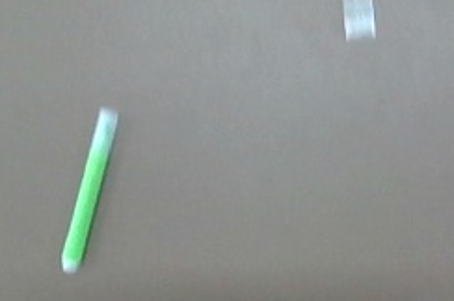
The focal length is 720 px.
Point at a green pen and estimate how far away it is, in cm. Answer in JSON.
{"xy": [105, 130], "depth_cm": 58.2}
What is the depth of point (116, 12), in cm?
57.8
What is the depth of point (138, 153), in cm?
58.8
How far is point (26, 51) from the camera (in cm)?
58.0
